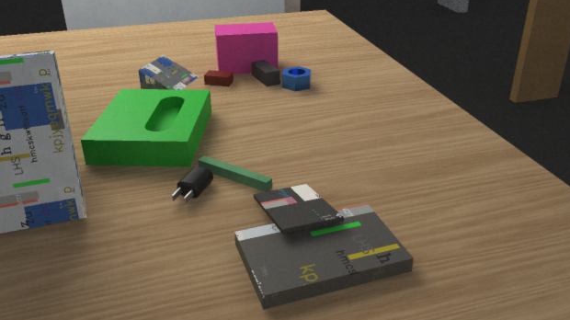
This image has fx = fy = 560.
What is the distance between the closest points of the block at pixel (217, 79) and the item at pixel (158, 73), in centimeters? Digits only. 2
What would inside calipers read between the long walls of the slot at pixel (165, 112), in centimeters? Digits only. 3
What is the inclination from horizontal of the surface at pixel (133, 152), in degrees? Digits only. 90
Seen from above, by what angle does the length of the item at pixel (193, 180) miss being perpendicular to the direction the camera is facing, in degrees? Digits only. 70
